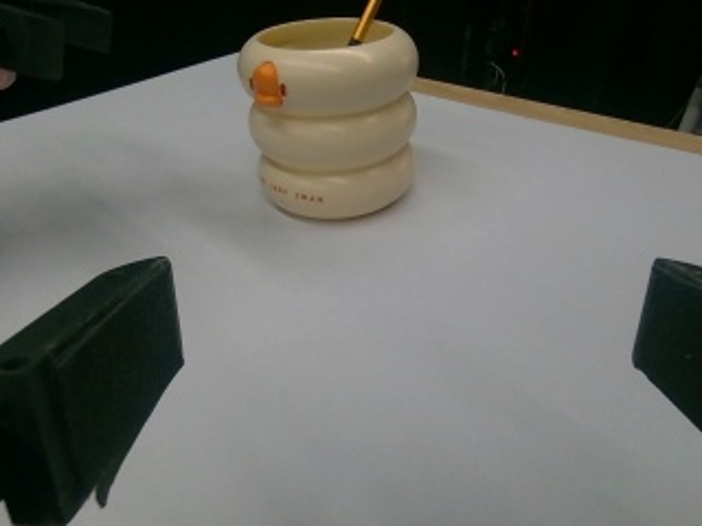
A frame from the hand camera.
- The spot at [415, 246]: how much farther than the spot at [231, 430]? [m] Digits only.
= 0.087
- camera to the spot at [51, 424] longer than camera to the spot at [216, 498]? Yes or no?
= no
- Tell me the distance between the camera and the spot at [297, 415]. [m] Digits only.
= 0.187
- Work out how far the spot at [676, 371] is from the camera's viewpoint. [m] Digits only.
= 0.078
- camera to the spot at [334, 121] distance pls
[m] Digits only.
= 0.253
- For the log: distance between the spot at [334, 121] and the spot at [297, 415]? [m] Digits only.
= 0.150
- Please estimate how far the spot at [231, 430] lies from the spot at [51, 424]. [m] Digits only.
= 0.131
